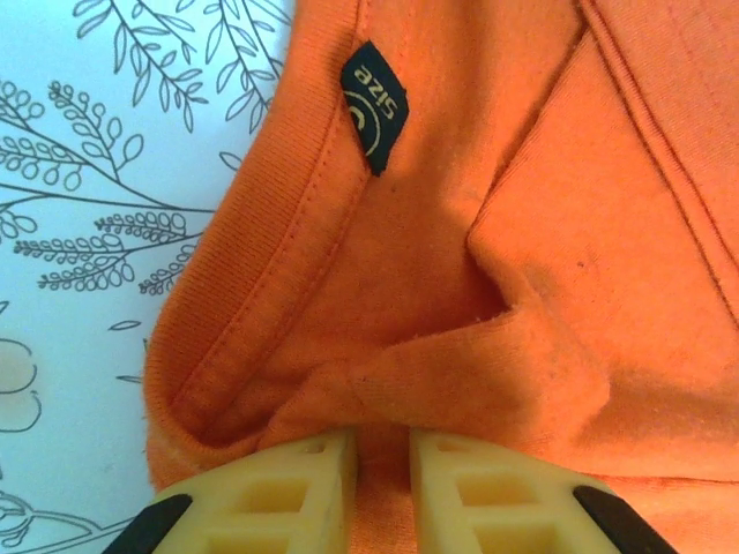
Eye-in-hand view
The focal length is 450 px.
the depth at point (239,513)? In centimeters, please. 6.2
How much distance separates the camera from point (512,424)? In centimeters, please. 8.8
Where along the depth axis is point (363,151), counting from the camera? In centimeters, please. 8.6
How far is point (177,492) from me, looking through this camera? In centimeters, please. 6.4
Camera-to-point (224,192) range? In centimeters, please. 8.4
